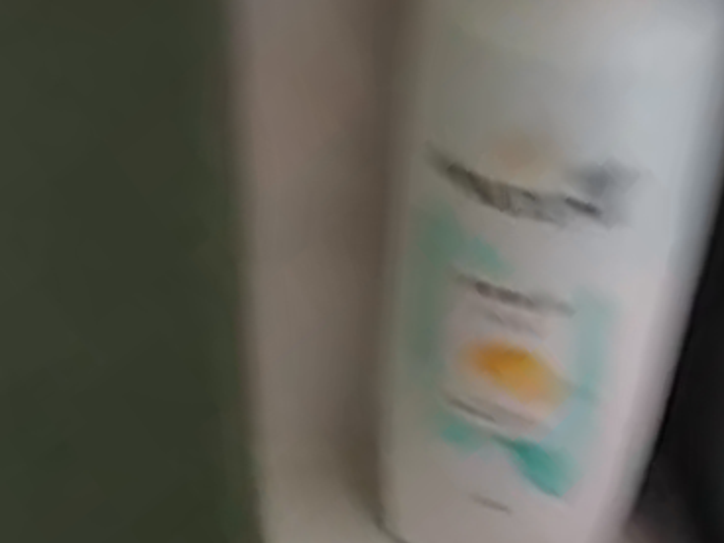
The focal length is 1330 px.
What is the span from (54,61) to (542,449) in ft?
2.954

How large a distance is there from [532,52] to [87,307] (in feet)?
3.632

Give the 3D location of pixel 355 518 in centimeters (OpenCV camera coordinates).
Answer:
(-0.2, 7.0, 38.4)

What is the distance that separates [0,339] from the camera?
1271 mm

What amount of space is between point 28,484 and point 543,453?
3.630 ft

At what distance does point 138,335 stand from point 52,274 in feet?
0.378

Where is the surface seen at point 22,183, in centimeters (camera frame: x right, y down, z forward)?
(-30.5, -7.9, 119.2)

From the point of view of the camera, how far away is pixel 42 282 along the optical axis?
126.5 cm

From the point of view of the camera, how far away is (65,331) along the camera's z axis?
1.301 meters

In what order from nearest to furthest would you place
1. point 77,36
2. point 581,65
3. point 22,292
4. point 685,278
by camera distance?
point 581,65 → point 685,278 → point 77,36 → point 22,292

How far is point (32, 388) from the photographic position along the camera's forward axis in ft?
4.288

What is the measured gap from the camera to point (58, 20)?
1113 millimetres

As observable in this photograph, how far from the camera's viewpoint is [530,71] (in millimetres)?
243

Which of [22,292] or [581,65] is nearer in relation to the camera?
[581,65]

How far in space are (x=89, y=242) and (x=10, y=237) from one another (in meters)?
0.080

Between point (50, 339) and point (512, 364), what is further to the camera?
point (50, 339)

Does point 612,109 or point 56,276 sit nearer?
point 612,109

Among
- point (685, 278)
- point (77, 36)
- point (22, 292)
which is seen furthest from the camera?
point (22, 292)

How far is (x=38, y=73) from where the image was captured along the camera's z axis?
1135 millimetres

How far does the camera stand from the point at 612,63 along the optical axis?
245 mm

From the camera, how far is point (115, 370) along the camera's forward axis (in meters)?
1.339

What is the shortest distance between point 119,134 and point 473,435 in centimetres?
94.3

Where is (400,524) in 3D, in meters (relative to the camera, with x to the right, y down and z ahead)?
(0.011, 0.071, 0.382)
